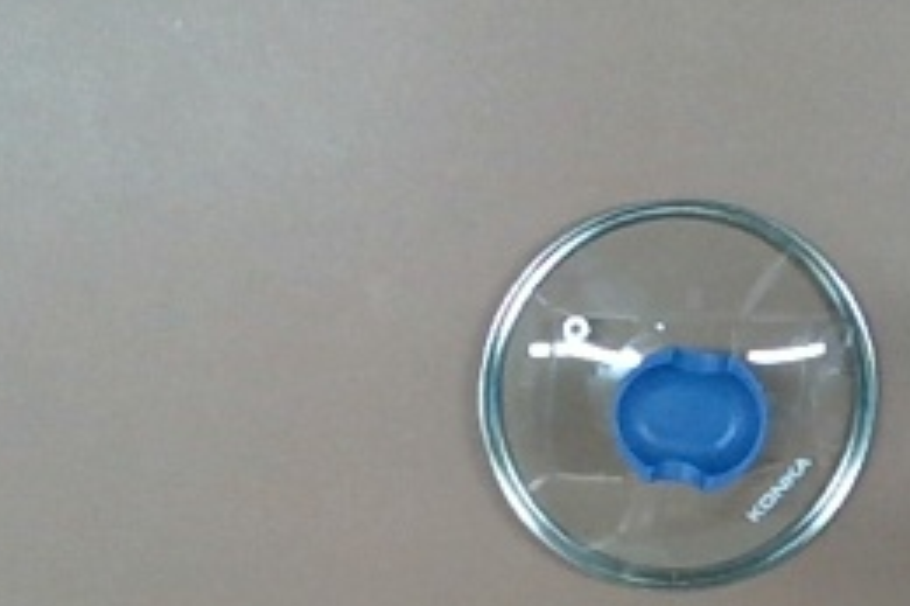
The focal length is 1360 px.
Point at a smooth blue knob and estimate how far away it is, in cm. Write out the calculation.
Position in the image: (687, 404)
Opposite edges: (618, 408), (767, 429)
Size in the image = sqrt((767 - 618)^2 + (429 - 408)^2) = 150 px
Real size ≈ 6.0 cm
Distance = focal length * real size / size in the image = 1360 * 6.0 / 150 = 54.4 cm
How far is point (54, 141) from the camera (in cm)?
57.3
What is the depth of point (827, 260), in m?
0.59
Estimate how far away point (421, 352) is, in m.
0.59
